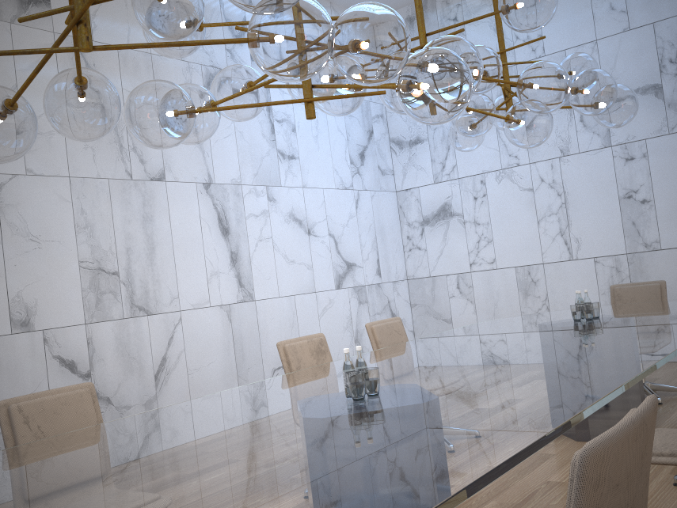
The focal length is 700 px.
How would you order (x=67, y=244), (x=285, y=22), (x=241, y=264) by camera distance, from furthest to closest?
(x=241, y=264) → (x=67, y=244) → (x=285, y=22)

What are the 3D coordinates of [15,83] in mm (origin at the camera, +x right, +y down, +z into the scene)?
(-2604, -1376, 5694)

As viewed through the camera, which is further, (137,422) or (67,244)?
(67,244)

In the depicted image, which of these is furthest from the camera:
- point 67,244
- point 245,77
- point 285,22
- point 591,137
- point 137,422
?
point 591,137

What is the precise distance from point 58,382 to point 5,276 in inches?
37.0

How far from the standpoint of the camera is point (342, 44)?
235 centimetres

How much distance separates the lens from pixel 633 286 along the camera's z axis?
6443 mm

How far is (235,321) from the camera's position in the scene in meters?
7.23

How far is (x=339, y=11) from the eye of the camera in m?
9.34

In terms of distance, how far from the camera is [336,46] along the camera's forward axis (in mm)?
2378

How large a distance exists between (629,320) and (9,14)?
5.33 meters

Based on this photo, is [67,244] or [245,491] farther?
[67,244]

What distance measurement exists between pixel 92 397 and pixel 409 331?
6587 millimetres

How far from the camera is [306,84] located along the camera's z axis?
299 cm

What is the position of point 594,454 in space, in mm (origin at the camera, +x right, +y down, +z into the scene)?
(460, 361, 1258)

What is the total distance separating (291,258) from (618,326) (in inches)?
167

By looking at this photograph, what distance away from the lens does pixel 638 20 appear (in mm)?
7797

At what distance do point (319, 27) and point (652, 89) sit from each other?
21.9 ft

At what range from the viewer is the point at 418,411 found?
2555mm

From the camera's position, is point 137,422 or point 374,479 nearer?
point 374,479

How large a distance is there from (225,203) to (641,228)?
4.64 meters

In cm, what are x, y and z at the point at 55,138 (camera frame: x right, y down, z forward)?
(-237, -97, 591)

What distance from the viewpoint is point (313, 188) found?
8.47 metres
